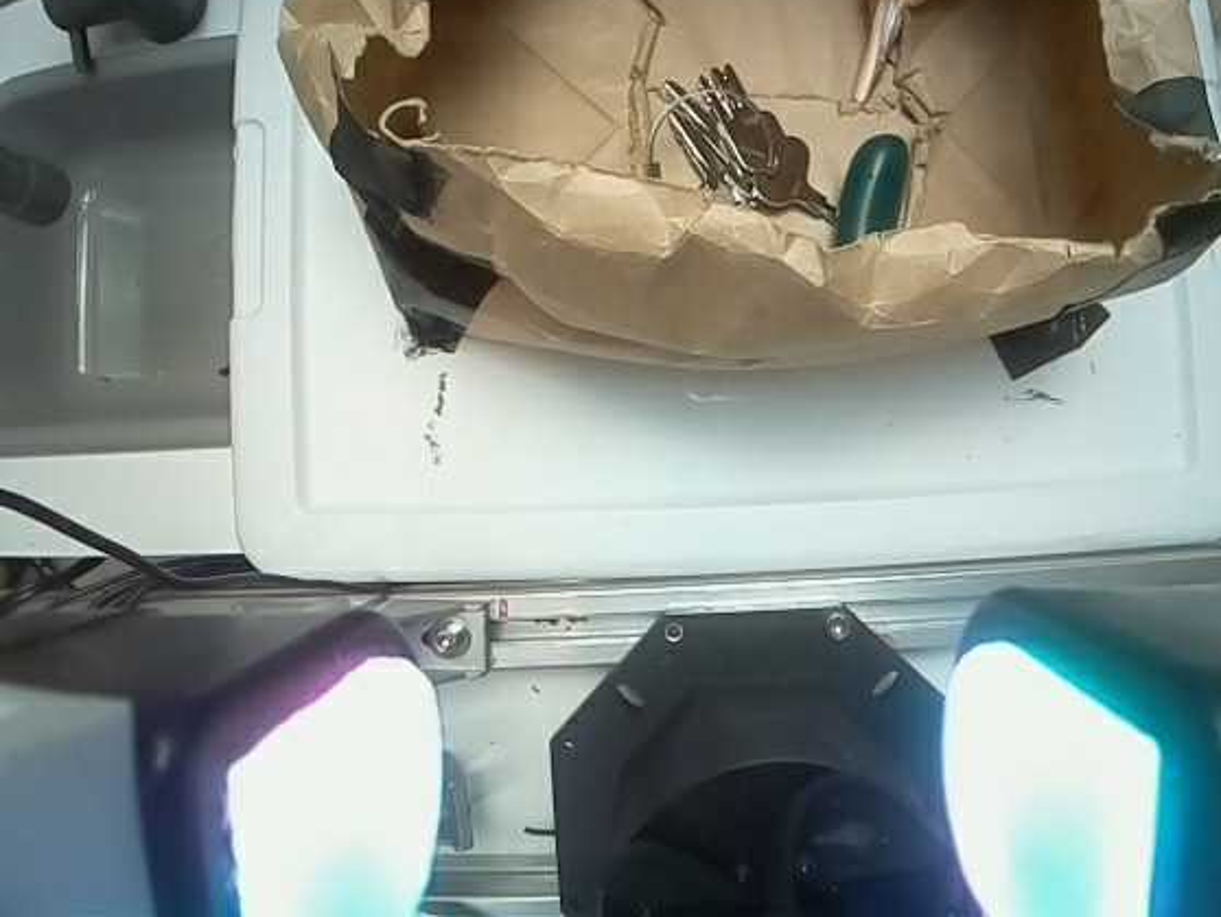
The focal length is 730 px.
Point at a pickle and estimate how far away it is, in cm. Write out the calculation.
Position in the image: (869, 189)
Opposite edges: (842, 187), (907, 196)
Span in pixels = sqrt((907 - 842)^2 + (196 - 187)^2) = 66 px
Real span ≈ 2.5 cm
Distance = focal length * real span / span in pixels = 730 * 2.5 / 66 = 27.7 cm
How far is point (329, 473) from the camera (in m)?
0.28
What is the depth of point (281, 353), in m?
0.29
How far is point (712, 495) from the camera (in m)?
0.28
